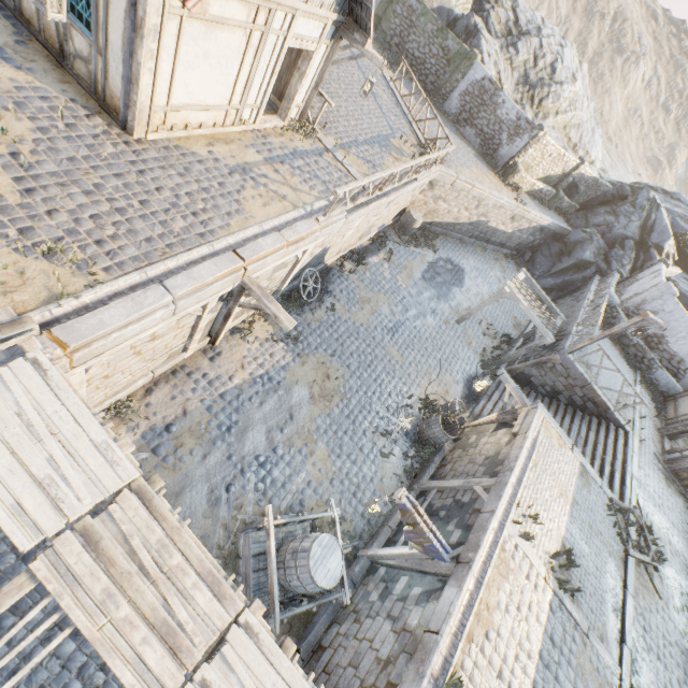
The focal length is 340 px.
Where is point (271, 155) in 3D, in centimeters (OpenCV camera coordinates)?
(-205, -534, 973)

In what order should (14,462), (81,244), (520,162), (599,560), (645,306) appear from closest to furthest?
(14,462) → (81,244) → (599,560) → (645,306) → (520,162)

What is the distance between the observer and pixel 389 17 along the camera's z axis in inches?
842

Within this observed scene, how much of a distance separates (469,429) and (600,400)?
241 inches

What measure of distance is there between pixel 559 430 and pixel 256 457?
9.41m

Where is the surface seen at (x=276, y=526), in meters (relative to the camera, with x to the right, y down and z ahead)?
(-1.44, 3.90, 7.37)

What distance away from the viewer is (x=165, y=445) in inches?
308

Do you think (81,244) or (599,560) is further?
(599,560)

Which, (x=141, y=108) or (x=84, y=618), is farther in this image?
(x=141, y=108)

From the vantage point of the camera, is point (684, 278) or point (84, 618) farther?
point (684, 278)

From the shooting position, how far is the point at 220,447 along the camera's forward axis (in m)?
8.45

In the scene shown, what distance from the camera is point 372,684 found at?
580 cm

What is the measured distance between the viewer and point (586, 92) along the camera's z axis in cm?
3098

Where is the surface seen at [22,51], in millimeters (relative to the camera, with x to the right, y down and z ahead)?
(-6409, -5831, 6848)

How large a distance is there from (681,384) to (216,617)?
76.1ft

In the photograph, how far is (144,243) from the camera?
626cm

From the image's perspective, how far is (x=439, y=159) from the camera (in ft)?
47.9

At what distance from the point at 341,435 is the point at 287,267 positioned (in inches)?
208

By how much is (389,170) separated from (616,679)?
44.8 feet

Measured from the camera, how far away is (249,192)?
8.48m

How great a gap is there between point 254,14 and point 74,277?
21.3 ft

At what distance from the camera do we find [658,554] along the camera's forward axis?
418 inches

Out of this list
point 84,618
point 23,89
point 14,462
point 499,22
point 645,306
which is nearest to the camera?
point 84,618
